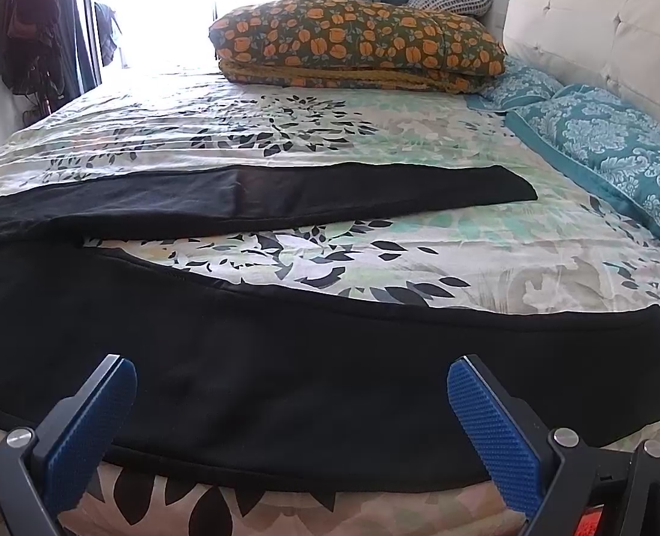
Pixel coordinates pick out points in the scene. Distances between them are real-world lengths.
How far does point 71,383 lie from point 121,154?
51.4cm

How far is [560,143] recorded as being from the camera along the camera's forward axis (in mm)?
715

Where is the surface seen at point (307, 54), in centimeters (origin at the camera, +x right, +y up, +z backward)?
(-5.3, 64.3, -98.2)

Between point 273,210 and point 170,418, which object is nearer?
point 170,418

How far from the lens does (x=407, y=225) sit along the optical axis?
0.46m

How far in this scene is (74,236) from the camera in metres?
0.36

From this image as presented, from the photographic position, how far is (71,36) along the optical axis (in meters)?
1.82

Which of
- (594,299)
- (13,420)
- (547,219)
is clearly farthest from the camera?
(547,219)

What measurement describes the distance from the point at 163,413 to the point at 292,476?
99 mm

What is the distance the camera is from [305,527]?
0.617ft

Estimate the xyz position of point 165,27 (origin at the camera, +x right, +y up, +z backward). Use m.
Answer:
(-1.398, 2.120, -2.511)

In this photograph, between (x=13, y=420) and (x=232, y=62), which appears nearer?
(x=13, y=420)

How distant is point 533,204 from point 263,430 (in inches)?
20.32

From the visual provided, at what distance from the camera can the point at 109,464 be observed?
0.19 meters

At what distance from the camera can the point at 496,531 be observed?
192 millimetres

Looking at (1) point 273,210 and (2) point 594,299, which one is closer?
(2) point 594,299

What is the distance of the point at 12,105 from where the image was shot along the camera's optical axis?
67.91 inches

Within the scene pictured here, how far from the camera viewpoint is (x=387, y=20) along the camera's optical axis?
948 millimetres

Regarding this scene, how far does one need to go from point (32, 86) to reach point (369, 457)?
2835mm

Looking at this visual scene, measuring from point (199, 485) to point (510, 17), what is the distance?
190.5 cm

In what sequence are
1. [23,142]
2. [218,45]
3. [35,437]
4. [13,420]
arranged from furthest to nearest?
1. [218,45]
2. [23,142]
3. [13,420]
4. [35,437]

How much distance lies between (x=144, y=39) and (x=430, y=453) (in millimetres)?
3645

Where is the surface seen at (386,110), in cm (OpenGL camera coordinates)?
(15.4, 40.5, -89.4)
